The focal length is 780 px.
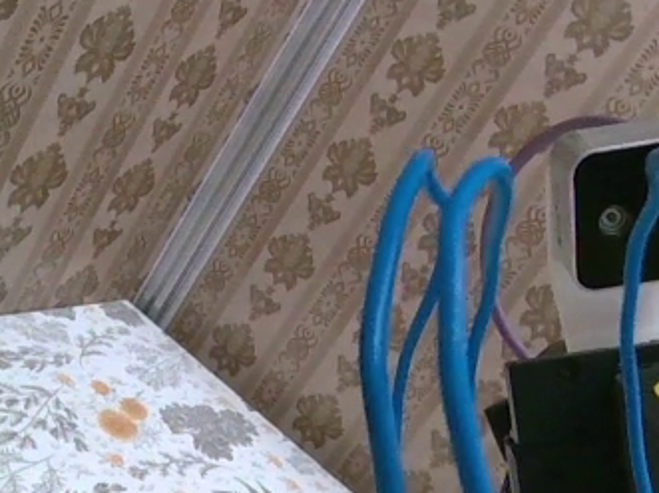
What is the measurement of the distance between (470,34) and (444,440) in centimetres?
44.9

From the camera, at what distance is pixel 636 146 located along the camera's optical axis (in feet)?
0.69

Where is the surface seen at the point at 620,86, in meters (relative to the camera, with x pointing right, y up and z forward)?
(0.295, 0.162, 0.804)

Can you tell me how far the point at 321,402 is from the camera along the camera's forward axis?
92.8 centimetres

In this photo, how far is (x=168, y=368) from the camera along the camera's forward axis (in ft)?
2.86

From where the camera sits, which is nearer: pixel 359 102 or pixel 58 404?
pixel 58 404

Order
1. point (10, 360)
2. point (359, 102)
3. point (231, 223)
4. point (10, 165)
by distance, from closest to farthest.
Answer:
point (10, 165), point (10, 360), point (359, 102), point (231, 223)

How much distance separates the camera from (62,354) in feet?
2.53

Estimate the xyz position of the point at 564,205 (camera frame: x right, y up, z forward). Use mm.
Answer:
(66, 11, 221)

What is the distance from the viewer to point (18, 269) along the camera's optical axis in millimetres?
752

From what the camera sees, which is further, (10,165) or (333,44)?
(333,44)

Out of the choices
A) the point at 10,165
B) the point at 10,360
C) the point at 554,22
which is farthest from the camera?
the point at 554,22

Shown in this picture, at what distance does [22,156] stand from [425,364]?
0.48m

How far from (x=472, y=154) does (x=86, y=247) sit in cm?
42.8

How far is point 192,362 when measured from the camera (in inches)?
36.22

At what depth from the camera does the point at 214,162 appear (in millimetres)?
935

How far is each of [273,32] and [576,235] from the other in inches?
27.82

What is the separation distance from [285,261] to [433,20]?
321 millimetres

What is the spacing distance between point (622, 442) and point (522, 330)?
0.63m

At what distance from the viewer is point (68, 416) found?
0.69 m

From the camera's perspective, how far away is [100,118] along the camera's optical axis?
0.72 m

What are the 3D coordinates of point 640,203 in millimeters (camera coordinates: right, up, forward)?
(85, 12, 215)

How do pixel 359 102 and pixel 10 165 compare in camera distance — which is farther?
pixel 359 102
